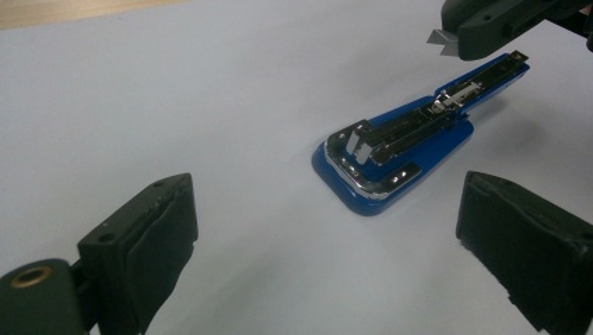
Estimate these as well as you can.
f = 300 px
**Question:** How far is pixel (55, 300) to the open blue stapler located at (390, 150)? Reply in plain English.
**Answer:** Just about 16.6cm.

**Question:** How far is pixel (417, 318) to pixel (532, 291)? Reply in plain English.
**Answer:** Just about 10.1cm.

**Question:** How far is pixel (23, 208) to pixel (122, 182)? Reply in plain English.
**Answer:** Just about 4.6cm.

